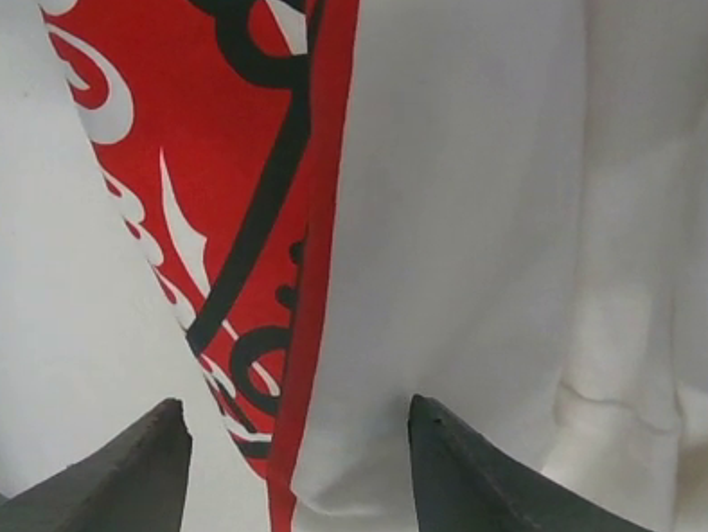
Which is closer to where the photo was taken from, the point at (545, 31) or the point at (133, 0)?
the point at (545, 31)
What is the distance between the point at (545, 31) and the point at (117, 338), measured point to point?
roughly 24.7 centimeters
Work out which of the point at (651, 446) and the point at (335, 444) is closer to the camera.
the point at (335, 444)
How far back from the lens is the point at (579, 484)?
roughly 20.8 centimeters
Between the point at (335, 444) and the point at (309, 328), how far is it?
roughly 2.9 centimeters
Estimate the real-world distance between the point at (579, 484) and the point at (133, 0).
roughly 18.0 centimeters
Of the two, the point at (309, 328) and the point at (117, 338), which is closest to the camera?
the point at (309, 328)
